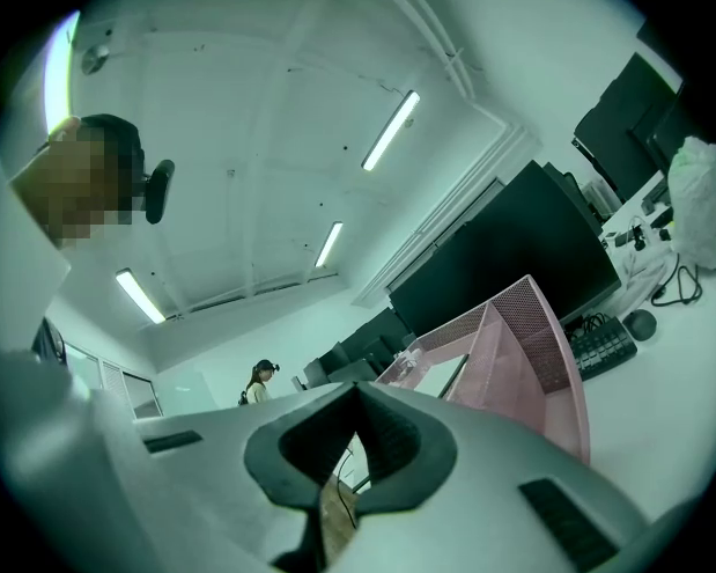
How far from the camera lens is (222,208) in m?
1.882

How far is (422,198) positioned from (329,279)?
307.9 centimetres

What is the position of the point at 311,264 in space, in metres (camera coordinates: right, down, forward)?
(-1.086, -0.517, 4.020)

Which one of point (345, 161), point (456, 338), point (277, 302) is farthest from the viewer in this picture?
point (277, 302)

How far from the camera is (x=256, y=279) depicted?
11.316 feet

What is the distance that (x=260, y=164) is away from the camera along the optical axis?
1670 mm

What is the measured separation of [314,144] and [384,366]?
2.661m

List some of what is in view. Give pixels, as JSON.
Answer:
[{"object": "organizer", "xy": [533, 360]}, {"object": "person", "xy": [259, 381]}, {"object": "notebook", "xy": [441, 374]}]

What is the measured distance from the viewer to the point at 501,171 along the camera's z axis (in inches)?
81.13

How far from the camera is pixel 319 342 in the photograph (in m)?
3.648

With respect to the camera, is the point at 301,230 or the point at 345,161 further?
the point at 301,230

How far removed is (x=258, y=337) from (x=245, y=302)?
84.5cm

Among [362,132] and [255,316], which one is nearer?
[362,132]

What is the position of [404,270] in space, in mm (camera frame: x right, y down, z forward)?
(1085, -381, 4011)

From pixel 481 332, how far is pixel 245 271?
3571 millimetres

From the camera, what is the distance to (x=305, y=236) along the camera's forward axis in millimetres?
3403

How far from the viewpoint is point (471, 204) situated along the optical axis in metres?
2.666

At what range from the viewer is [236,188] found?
5.878ft
